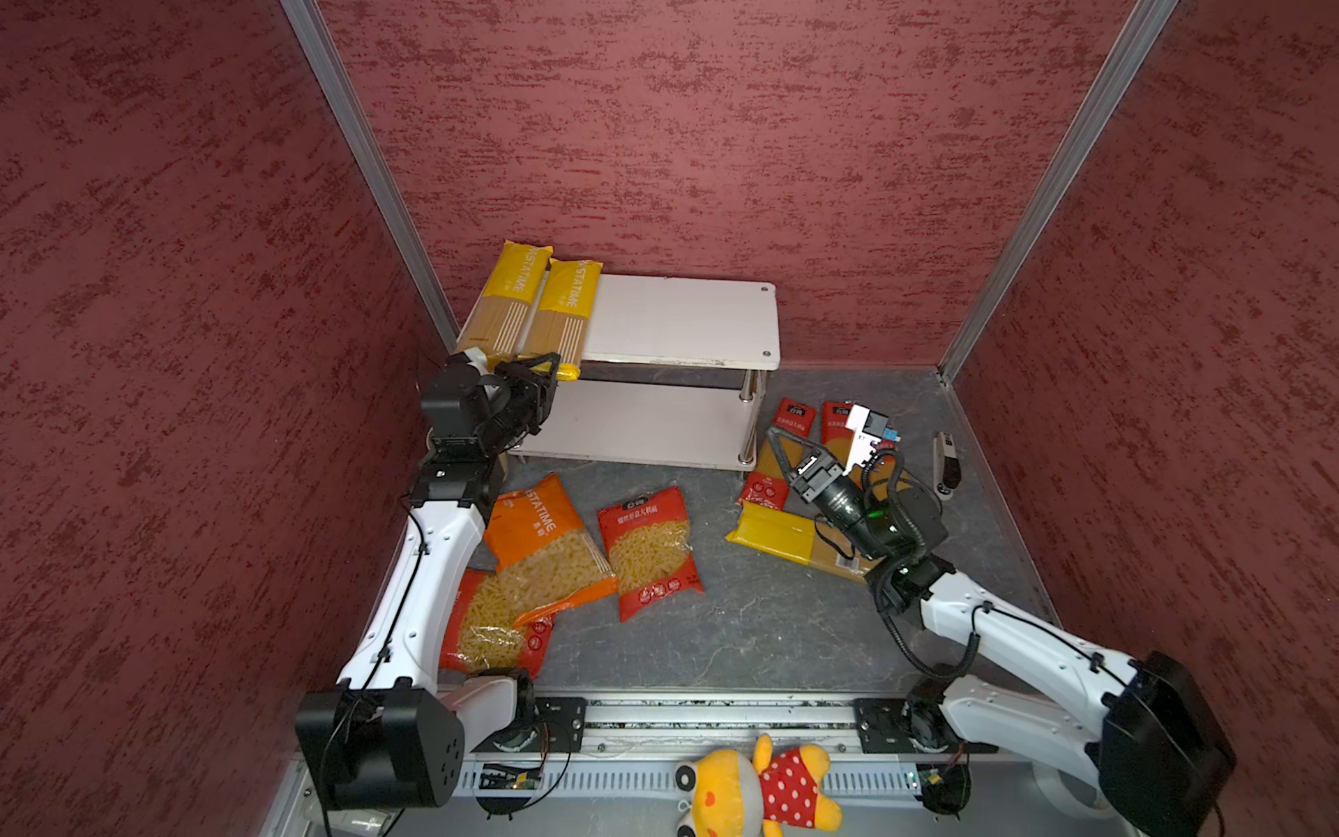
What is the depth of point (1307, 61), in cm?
55.0
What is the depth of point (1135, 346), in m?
0.756
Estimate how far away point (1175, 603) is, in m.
0.695
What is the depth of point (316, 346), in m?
0.764
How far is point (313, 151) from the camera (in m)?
0.758
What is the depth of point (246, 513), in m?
0.644
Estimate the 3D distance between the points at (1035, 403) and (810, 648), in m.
0.644
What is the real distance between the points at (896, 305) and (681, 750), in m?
0.956
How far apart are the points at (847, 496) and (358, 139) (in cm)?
95.5
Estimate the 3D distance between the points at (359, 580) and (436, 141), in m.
0.767
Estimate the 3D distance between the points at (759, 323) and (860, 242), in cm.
35.1
